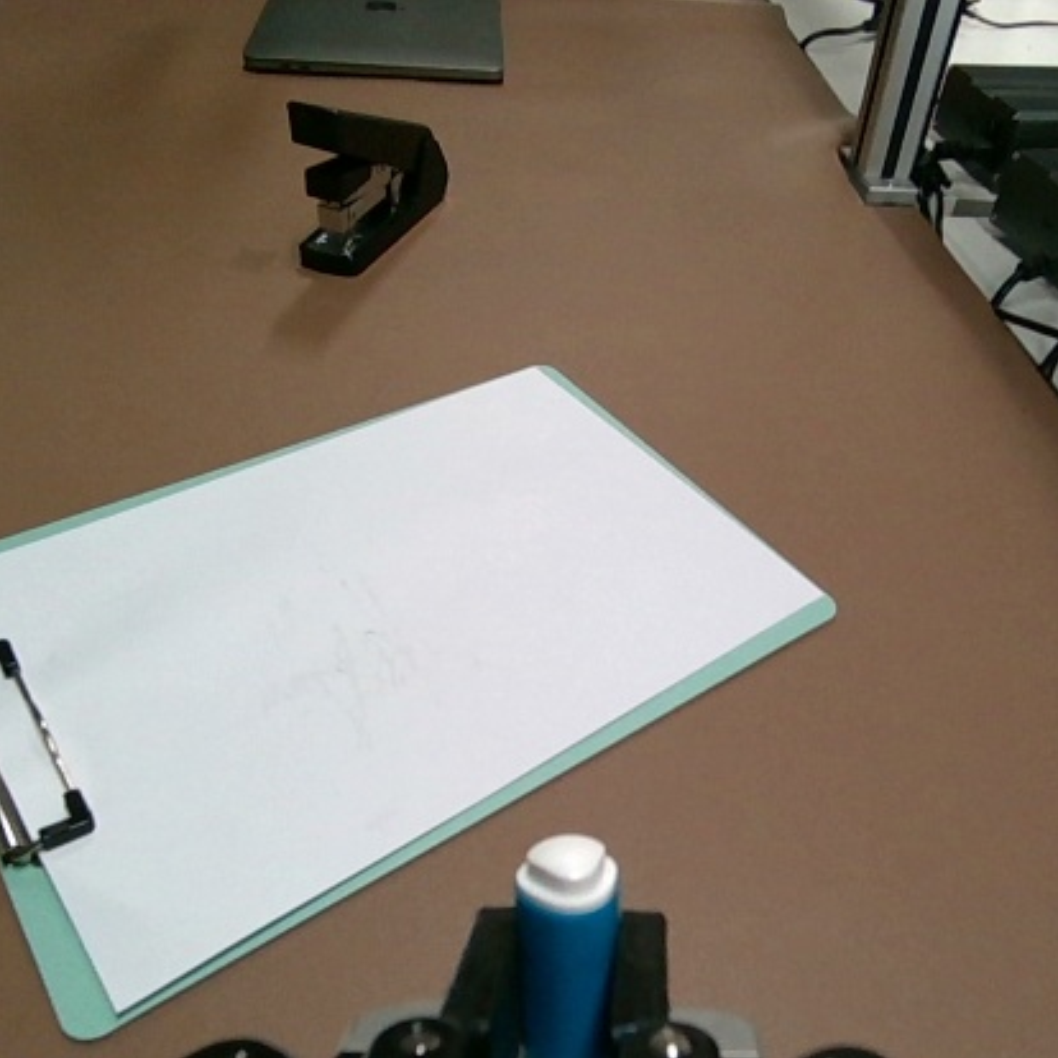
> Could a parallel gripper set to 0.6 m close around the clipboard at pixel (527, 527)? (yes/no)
Yes.
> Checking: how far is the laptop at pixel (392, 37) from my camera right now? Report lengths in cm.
Close to 85.6 cm.
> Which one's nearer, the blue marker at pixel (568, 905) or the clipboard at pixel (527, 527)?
That would be the blue marker.
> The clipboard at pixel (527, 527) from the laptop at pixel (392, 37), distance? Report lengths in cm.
It comes to 65.0 cm.
